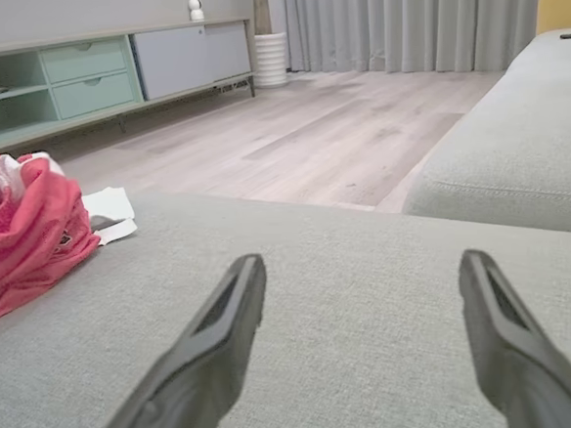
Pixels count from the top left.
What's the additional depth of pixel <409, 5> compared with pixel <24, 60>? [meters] Approximately 1.50 m
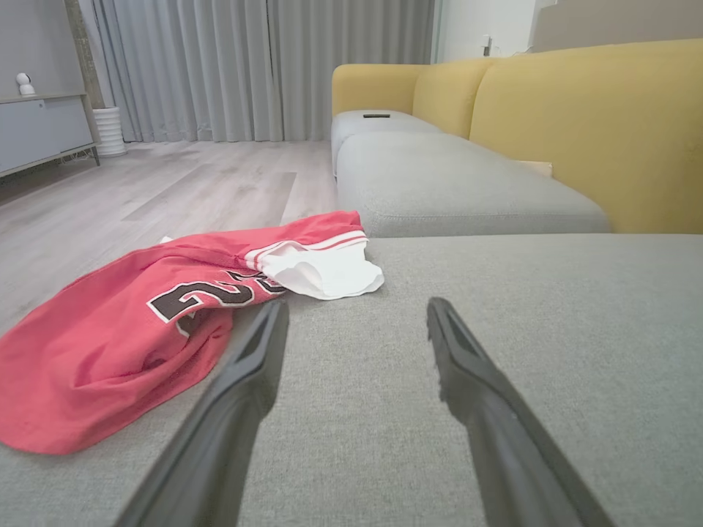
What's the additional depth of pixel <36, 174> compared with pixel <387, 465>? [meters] Approximately 2.25 m
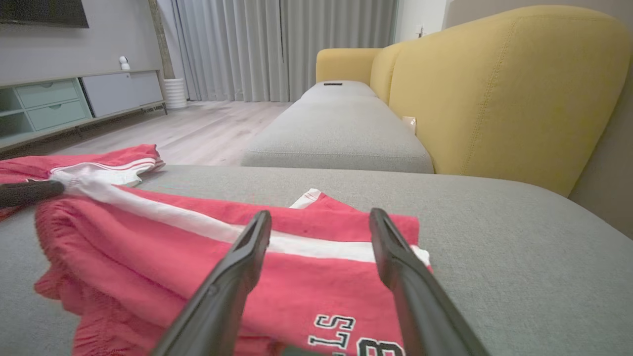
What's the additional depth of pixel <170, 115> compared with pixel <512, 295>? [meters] Approximately 2.65 m
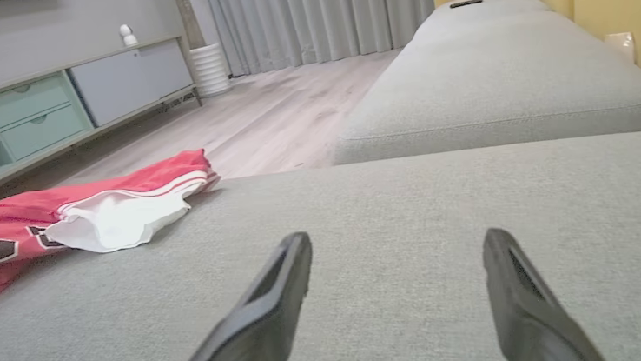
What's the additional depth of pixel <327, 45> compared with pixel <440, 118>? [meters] Approximately 3.36 m
